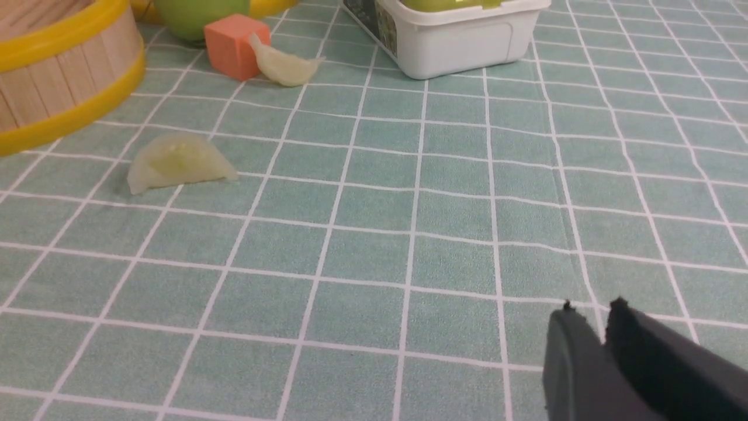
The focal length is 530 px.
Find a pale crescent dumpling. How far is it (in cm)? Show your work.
Position in the image: (180, 159)
Opposite edges: (176, 132), (183, 183)
Span in pixels = √((183 - 176)² + (183 - 132)²) = 51 px
Real span ≈ 3.1 cm
Depth = focal length × real span / span in pixels = 530 × 3.1 / 51 = 32.2 cm
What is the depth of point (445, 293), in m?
0.276
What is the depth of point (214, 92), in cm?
41.2
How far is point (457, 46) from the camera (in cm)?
43.0
